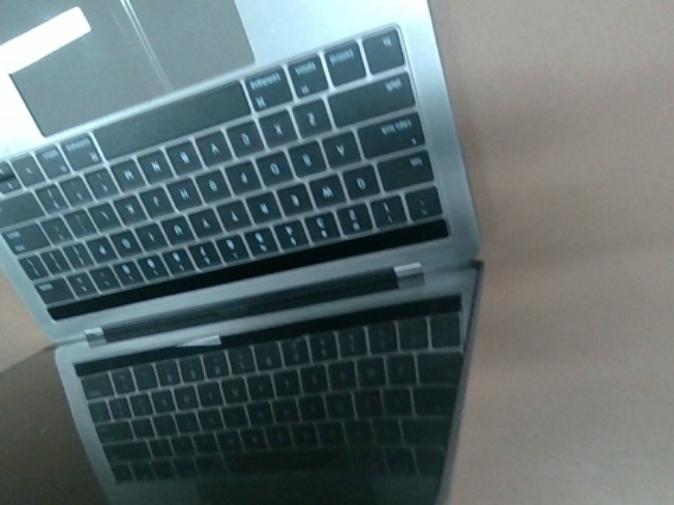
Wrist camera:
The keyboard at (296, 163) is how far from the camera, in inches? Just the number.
10.9

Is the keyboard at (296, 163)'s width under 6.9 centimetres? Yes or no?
No.

